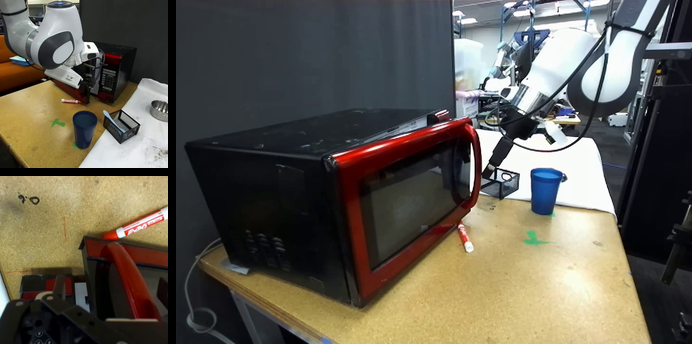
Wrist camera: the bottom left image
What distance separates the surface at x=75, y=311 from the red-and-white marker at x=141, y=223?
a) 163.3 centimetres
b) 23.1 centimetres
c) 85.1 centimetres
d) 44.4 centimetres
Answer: b)
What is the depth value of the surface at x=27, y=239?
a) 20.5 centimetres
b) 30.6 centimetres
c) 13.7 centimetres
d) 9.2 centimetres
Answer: b)
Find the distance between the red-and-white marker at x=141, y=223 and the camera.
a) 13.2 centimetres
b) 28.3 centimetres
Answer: b)
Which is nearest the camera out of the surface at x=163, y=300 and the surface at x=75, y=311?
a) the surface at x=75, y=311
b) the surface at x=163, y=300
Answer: a)
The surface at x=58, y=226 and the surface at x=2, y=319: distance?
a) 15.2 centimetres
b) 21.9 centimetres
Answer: b)
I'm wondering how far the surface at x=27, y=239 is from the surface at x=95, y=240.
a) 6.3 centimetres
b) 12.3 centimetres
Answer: b)
